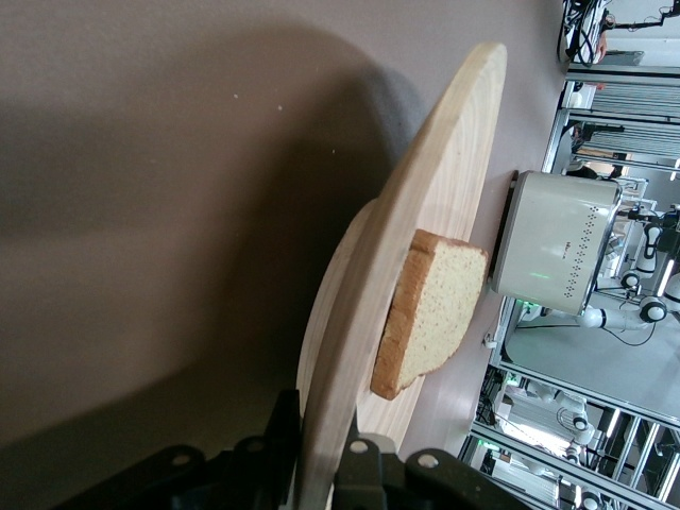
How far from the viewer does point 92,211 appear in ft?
0.355

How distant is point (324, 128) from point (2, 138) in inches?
5.04

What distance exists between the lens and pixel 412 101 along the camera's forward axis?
276 mm

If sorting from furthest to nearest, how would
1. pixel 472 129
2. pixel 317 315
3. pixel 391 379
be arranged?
1. pixel 472 129
2. pixel 391 379
3. pixel 317 315

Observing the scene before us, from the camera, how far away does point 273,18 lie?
147 mm

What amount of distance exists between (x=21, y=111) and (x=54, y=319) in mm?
51

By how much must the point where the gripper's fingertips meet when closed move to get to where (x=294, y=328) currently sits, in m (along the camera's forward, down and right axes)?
(0.051, -0.026, -0.015)

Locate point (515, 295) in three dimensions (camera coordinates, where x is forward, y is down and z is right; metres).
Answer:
(0.788, 0.070, 0.331)

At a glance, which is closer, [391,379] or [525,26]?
[391,379]

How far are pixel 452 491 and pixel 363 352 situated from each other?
0.040 metres

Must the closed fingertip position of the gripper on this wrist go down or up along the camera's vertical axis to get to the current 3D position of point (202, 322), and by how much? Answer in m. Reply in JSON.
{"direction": "up", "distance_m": 0.039}

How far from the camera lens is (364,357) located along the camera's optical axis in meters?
0.117

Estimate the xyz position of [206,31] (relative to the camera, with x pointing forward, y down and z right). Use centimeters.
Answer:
(12.4, -7.0, -4.2)

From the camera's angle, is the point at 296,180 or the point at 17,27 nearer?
the point at 17,27

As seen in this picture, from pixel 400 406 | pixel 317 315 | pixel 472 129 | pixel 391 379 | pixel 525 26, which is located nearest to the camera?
pixel 317 315

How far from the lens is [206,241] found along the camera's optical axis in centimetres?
14.6

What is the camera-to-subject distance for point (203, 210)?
14.1 centimetres

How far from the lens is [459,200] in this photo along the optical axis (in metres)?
0.282

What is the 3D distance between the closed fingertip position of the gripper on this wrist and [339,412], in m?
0.054

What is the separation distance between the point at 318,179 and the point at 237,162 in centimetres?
5.6

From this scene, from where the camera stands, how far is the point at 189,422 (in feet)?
0.526

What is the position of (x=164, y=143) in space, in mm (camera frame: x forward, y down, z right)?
(122, -34, -53)

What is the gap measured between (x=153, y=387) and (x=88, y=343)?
0.032 metres

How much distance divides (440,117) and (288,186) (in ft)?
0.234

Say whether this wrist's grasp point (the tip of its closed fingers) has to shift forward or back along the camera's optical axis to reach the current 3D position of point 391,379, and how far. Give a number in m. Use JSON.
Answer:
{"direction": "forward", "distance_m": 0.047}

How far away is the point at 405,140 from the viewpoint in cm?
28.1

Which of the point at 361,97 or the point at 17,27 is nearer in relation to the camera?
the point at 17,27
